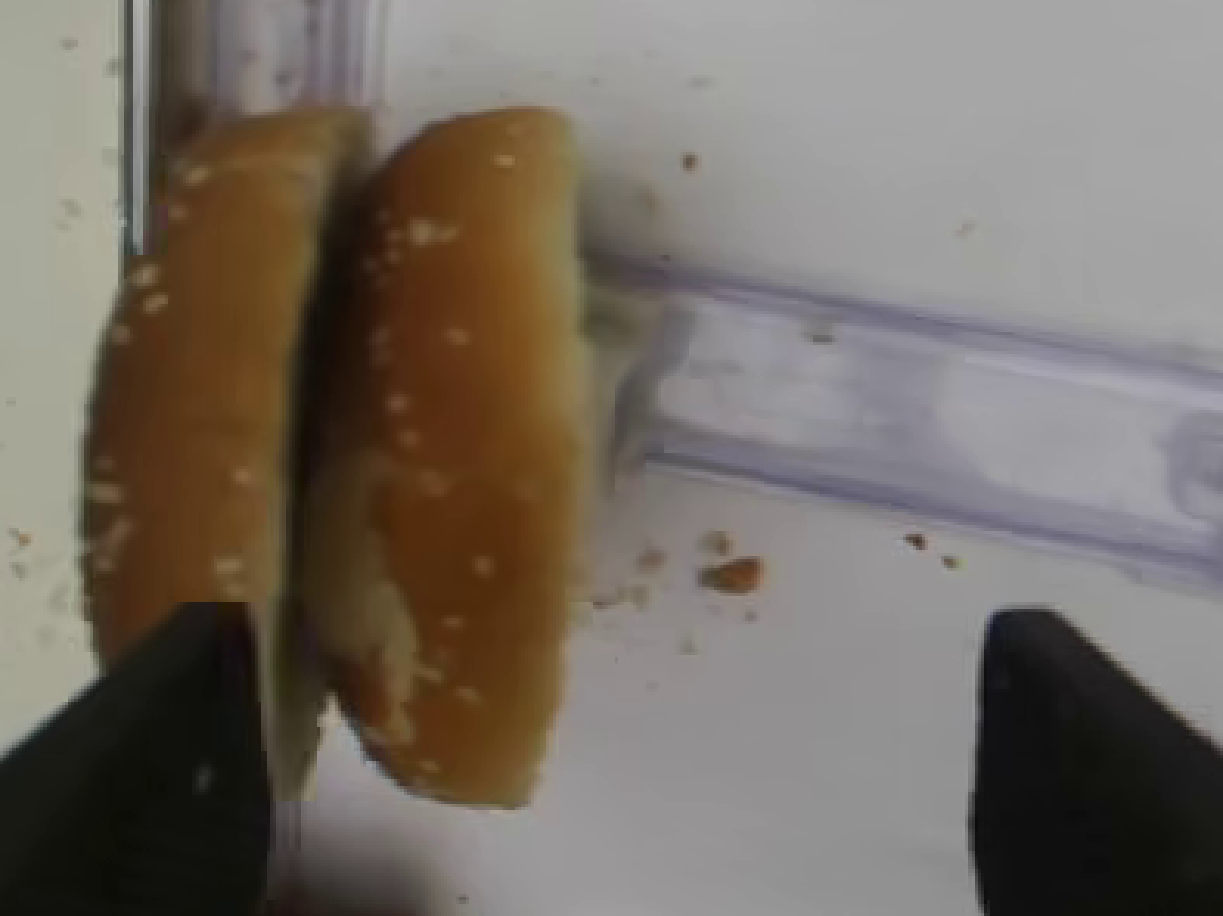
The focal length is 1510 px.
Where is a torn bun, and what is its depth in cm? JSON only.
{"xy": [445, 507], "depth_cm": 16.4}
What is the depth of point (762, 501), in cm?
24.7
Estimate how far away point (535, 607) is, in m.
0.164
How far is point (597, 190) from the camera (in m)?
0.237
